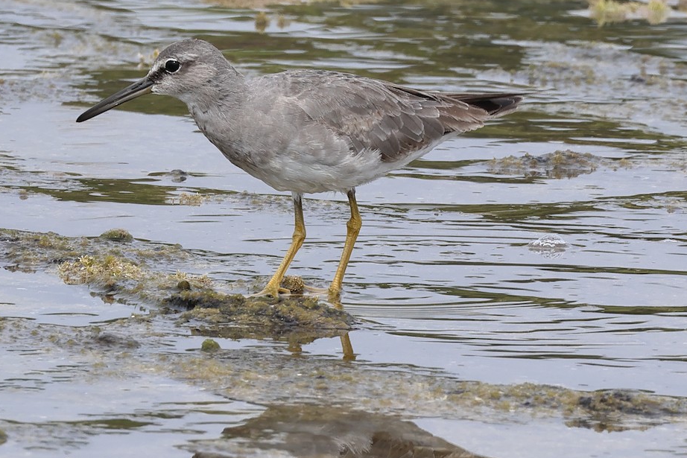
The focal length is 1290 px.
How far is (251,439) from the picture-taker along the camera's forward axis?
23.9 feet

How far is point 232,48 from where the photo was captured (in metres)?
17.1

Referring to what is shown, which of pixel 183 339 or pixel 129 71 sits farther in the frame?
pixel 129 71

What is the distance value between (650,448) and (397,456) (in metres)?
1.41

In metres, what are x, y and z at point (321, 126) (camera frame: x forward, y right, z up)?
(9.97, -0.17, 0.79)

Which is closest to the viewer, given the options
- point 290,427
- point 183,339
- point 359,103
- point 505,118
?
point 290,427

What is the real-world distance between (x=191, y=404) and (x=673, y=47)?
39.4 feet

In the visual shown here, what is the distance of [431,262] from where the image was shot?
1060 cm

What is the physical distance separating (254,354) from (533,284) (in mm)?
2589

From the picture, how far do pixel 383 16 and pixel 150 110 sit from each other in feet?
17.5

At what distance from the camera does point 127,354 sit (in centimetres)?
838

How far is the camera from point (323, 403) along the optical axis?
7.81m

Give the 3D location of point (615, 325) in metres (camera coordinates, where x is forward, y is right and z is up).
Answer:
(9.24, 1.94, -0.69)

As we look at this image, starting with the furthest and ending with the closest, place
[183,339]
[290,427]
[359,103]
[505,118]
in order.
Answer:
[505,118] → [359,103] → [183,339] → [290,427]

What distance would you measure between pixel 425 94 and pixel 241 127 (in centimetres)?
220

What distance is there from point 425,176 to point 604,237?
97.6 inches

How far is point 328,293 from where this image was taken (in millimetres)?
9900

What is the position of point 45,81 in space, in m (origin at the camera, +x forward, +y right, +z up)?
(15.59, -3.64, 1.80)

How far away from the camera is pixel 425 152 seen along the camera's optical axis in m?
11.2

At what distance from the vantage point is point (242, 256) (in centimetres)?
1073

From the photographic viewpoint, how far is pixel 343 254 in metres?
10.3

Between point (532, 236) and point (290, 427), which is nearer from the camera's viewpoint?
point (290, 427)

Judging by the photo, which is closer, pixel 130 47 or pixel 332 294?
pixel 332 294
